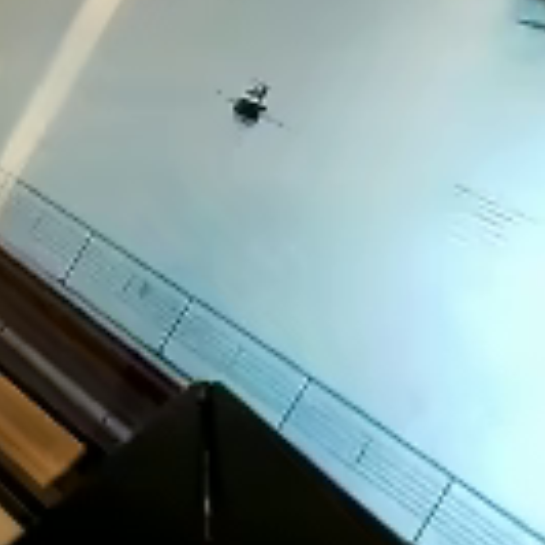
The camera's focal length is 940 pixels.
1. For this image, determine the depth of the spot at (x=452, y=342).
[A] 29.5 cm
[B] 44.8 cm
B
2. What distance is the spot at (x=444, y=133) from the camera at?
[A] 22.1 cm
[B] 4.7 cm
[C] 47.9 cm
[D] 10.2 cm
C
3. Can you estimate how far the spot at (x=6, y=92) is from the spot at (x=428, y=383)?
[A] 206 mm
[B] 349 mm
B
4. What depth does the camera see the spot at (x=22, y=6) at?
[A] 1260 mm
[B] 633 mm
B
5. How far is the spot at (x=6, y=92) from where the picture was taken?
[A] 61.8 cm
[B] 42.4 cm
A
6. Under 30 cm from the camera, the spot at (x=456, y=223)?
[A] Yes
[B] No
B
